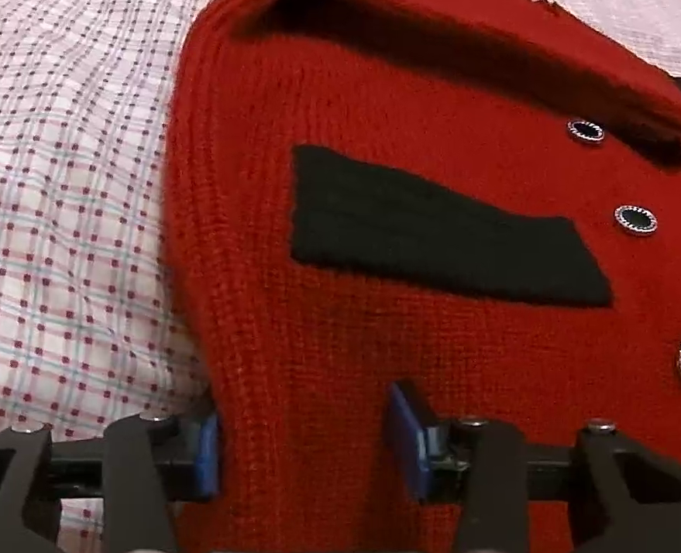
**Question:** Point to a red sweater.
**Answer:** (398, 238)

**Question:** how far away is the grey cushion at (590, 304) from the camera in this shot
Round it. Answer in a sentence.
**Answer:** I can't find the grey cushion in this picture.

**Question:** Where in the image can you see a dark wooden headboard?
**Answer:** I don't see any dark wooden headboard in this image.

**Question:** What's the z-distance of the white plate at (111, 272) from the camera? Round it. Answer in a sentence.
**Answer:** I can't spot any white plate.

